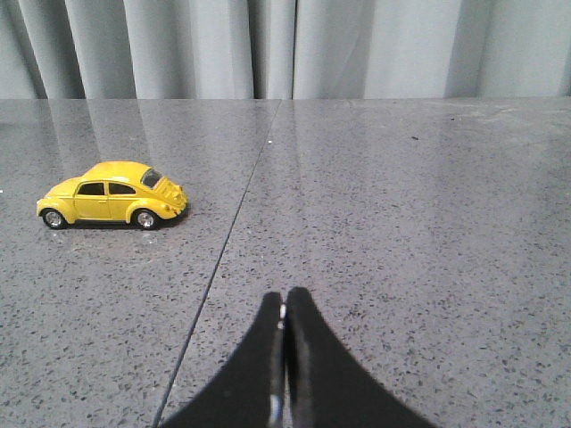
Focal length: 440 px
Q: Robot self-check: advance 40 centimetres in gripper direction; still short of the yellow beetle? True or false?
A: False
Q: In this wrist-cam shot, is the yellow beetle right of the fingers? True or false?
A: False
